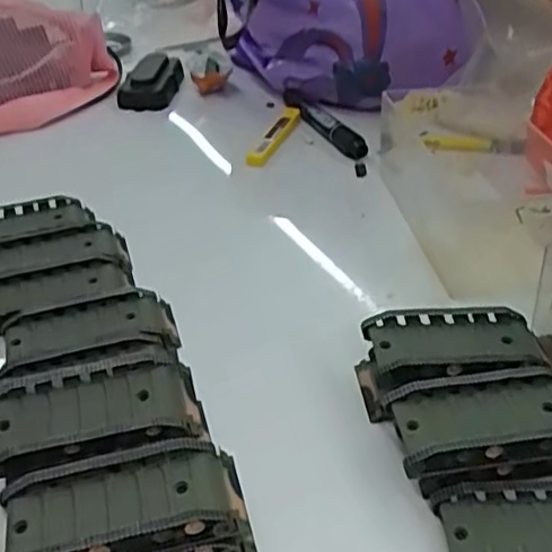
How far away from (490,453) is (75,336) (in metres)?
0.228

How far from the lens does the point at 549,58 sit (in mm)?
590

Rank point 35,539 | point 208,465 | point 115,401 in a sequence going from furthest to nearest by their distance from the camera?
point 115,401 > point 208,465 > point 35,539

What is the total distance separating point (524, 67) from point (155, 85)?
13.84 inches

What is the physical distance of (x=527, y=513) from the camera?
0.312 metres

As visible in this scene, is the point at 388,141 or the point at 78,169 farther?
the point at 78,169

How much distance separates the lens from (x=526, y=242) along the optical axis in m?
0.428

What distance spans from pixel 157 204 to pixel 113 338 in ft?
0.968

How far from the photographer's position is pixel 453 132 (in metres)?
0.622

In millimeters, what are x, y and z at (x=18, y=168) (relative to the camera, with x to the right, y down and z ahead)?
(-240, -100, 661)

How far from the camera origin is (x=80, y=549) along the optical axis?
278 mm

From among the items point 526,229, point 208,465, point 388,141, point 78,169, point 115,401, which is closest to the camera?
point 208,465

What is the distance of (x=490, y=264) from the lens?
17.05 inches

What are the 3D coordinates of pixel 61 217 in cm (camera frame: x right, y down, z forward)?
(-15.4, -4.2, 50.9)

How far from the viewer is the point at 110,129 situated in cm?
69.9

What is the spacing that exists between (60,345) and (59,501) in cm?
11.3

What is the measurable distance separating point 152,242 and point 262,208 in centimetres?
11.5

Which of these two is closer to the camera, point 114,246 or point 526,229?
point 526,229

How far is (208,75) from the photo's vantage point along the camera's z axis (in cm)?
71.5

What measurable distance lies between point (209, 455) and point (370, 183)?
13.03 inches

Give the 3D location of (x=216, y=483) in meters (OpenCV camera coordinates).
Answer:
(-0.026, 0.089, 0.307)

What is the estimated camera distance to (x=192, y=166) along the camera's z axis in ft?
2.162

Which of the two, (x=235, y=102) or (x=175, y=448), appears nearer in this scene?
(x=175, y=448)
